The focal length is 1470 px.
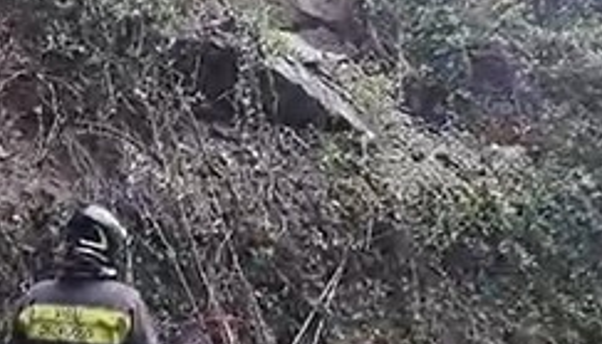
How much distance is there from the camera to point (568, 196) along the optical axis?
14.6 meters

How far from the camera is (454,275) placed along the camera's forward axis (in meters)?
13.1

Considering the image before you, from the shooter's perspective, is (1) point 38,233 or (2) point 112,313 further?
(1) point 38,233

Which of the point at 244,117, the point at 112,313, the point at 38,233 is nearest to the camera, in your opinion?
the point at 112,313

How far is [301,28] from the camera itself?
1553cm

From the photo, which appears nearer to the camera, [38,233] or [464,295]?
[38,233]

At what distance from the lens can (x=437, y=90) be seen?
50.7ft

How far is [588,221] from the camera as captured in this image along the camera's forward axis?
14.6 meters

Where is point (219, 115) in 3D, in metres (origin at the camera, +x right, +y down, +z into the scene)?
(-0.69, -0.48, 12.43)

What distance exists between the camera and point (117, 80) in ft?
37.7

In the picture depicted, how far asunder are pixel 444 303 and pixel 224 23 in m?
3.04

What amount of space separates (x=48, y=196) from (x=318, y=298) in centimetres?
240

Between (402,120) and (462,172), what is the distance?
0.87 meters

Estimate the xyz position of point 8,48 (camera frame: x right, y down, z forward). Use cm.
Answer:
(-226, -96, 1140)

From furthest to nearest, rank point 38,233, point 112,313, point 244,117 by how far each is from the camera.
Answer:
point 244,117 > point 38,233 > point 112,313

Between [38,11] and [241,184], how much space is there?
2.09m

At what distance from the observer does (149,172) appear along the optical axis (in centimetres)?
1126

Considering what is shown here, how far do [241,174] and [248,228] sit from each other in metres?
0.49

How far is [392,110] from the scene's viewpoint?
14.4 metres

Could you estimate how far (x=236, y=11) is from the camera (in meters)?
12.9

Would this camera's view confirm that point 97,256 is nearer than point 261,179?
Yes

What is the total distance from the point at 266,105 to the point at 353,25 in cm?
339

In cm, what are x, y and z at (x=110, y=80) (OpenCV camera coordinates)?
(-148, -71, 1142)
